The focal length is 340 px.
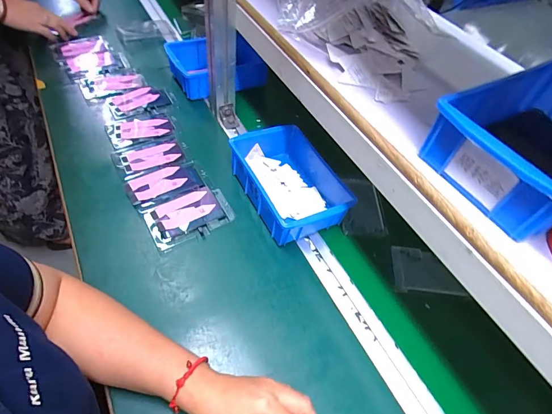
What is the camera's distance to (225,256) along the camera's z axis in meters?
0.51

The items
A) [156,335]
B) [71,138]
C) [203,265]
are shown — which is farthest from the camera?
[71,138]

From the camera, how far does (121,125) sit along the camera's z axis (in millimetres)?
654

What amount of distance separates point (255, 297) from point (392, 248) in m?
0.23

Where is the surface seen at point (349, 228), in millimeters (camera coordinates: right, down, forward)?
(120, 36, 561)

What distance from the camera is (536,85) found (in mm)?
381

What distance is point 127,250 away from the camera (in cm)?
50.1

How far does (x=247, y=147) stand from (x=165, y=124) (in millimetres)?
174

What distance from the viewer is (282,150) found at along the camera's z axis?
0.64 m

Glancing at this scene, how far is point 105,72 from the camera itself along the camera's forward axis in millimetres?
748

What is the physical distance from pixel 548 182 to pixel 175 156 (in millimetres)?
524

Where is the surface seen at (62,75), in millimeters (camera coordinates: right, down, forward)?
(-464, -286, 746)

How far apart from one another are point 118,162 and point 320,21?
0.41 meters

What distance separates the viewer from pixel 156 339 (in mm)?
388

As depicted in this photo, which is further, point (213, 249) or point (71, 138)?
point (71, 138)

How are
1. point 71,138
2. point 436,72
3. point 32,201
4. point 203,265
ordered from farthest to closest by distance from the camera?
1. point 32,201
2. point 71,138
3. point 203,265
4. point 436,72

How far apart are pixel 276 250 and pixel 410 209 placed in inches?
8.96

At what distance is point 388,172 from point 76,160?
0.53 meters

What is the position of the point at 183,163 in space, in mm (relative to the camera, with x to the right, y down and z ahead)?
(-163, -76, 604)

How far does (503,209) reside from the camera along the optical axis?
287mm

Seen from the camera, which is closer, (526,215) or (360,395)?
(526,215)

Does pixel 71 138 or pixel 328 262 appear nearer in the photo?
pixel 328 262

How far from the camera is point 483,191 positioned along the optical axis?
11.80 inches
